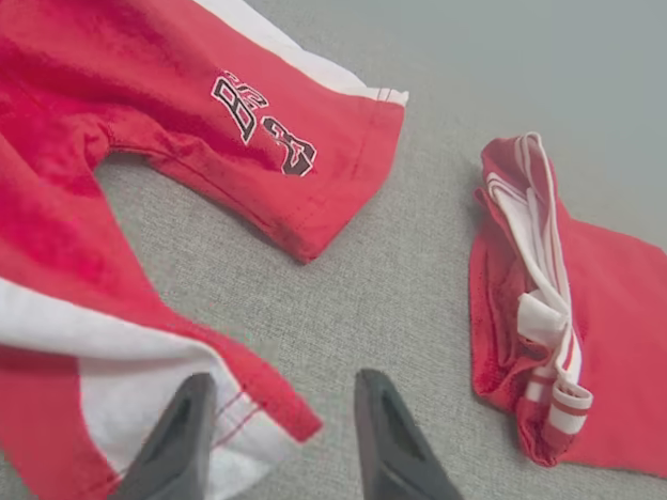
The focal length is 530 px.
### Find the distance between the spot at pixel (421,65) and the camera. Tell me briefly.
41.9 centimeters.

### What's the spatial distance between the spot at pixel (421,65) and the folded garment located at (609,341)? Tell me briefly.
Just about 24.8 centimeters.

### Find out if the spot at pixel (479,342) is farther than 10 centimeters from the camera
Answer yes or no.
yes

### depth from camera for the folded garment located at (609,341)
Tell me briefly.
Around 25.8 centimeters.

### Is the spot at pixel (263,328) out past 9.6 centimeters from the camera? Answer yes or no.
yes

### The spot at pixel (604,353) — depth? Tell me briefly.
25.2 centimeters or so.

